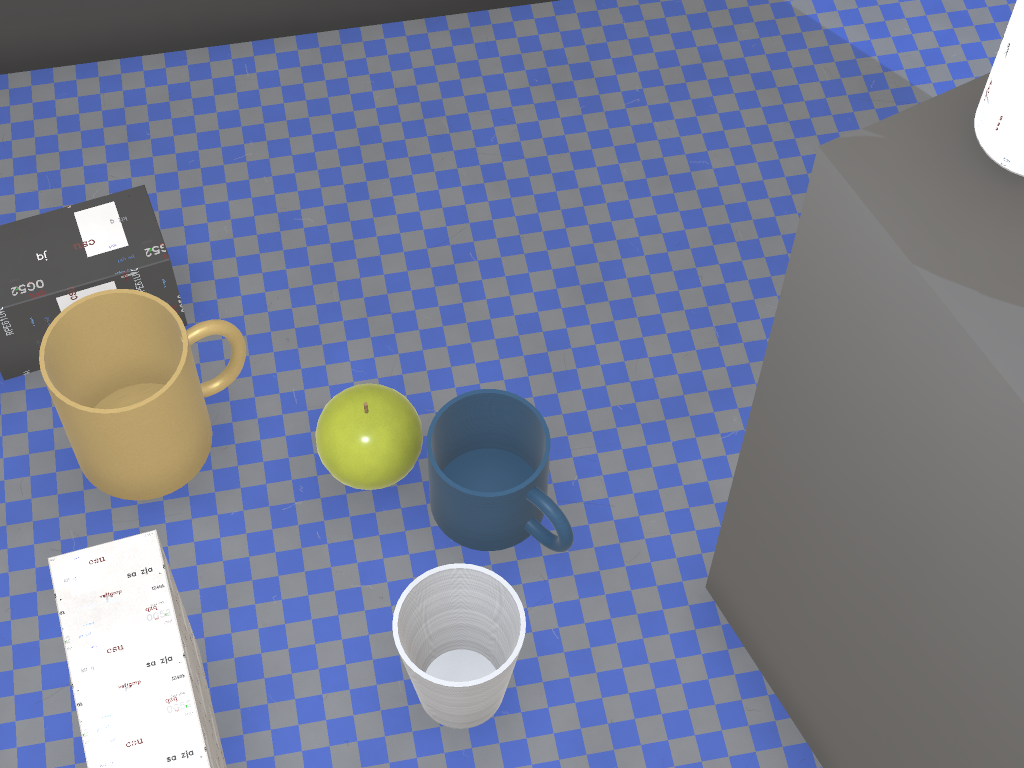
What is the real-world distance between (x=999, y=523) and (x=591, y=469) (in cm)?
46.3

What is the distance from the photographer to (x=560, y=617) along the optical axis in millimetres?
1125

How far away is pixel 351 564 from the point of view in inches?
44.97

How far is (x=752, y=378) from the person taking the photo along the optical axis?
4.003 ft

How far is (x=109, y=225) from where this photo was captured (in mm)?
1181

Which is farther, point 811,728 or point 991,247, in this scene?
point 811,728

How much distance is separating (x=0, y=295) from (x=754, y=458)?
1.684ft

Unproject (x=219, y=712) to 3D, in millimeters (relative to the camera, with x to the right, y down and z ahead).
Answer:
(-182, 204, 1089)

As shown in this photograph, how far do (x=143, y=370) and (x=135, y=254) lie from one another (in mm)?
81

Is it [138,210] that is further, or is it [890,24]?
[890,24]

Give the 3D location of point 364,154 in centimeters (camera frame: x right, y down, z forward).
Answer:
(-11.1, -17.3, 131.8)

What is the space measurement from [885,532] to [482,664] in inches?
13.29

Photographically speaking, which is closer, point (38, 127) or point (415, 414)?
point (415, 414)

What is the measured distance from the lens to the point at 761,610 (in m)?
1.059

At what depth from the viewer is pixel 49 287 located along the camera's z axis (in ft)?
3.785

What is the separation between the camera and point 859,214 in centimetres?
74.4

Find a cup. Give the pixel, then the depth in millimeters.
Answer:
[459, 641], 1100 millimeters

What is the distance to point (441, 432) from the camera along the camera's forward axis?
3.711 ft
